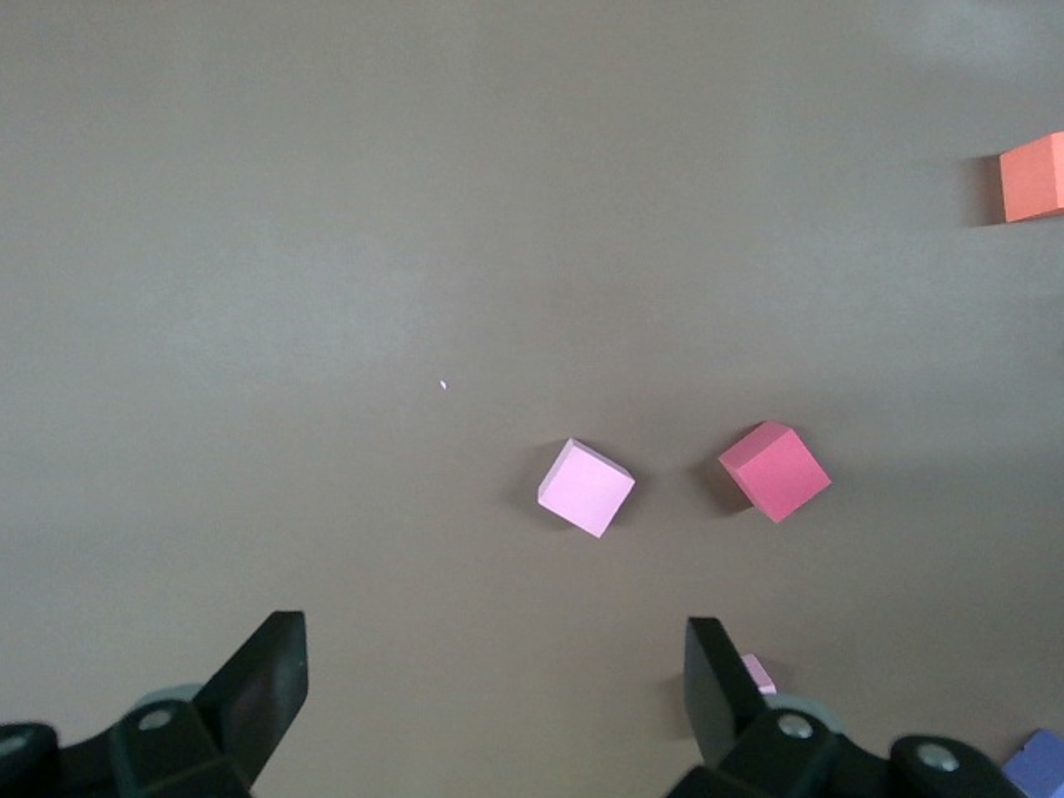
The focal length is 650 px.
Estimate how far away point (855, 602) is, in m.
0.627
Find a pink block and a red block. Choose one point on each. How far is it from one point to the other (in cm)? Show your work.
Pink block: at (586, 486), depth ≈ 55.4 cm
Red block: at (775, 471), depth ≈ 55.4 cm
Offset across the image ≈ 16.4 cm
Depth offset = 55.4 - 55.4 = 0.0 cm
Distance = √(offset across the image² + depth offset²) = √(16.4² + 0.0²) = 16.4 cm
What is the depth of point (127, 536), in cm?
61.9
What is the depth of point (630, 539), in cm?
62.0
